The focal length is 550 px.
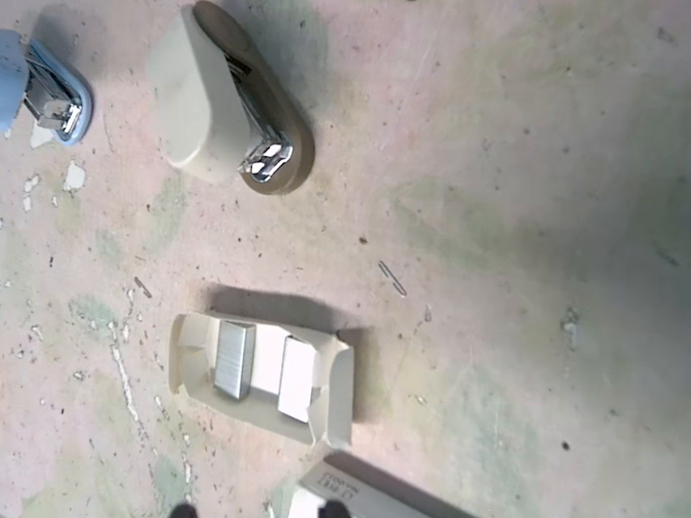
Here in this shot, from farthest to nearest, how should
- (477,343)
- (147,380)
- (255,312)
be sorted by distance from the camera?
(147,380)
(255,312)
(477,343)

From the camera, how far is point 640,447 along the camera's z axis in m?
0.151

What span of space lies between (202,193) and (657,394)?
0.496ft

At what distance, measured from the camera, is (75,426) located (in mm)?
253

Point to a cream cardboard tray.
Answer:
[335, 392]

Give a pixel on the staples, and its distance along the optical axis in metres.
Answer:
(234, 367), 0.197 metres

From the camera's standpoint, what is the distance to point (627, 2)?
0.469 ft

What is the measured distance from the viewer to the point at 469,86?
0.160 m

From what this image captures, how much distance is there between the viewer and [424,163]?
16.8 cm

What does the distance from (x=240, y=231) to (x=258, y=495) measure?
9.1 centimetres

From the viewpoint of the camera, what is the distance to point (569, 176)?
15.2 centimetres

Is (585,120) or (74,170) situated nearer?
(585,120)

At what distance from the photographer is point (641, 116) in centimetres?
14.4

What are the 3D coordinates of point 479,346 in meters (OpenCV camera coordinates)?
(0.036, 0.023, 0.165)

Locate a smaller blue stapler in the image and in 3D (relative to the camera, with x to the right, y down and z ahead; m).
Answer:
(23, 86), at (-0.133, -0.067, 0.204)

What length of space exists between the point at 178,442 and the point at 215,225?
0.283ft

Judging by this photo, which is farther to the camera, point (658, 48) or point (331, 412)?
point (331, 412)

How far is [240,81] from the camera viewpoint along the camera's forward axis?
0.594 ft

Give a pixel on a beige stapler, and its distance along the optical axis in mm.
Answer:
(222, 98), 153 mm

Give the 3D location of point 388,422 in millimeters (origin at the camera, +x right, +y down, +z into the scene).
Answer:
(12, 47, 180)

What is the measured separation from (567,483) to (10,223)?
27.1 cm
